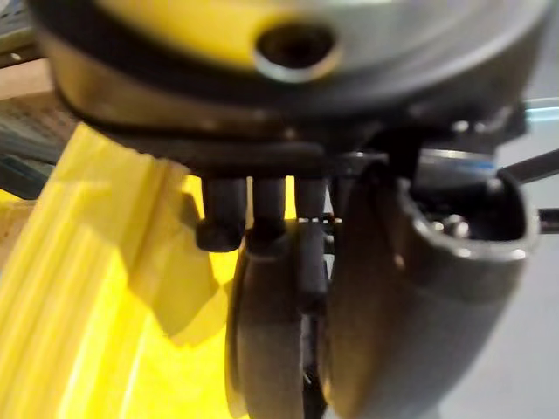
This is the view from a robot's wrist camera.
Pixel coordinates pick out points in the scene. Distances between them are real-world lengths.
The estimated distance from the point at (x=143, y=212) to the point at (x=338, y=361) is eight centimetres.
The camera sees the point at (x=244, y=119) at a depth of five centimetres.
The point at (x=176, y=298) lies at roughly ten centimetres from the camera.
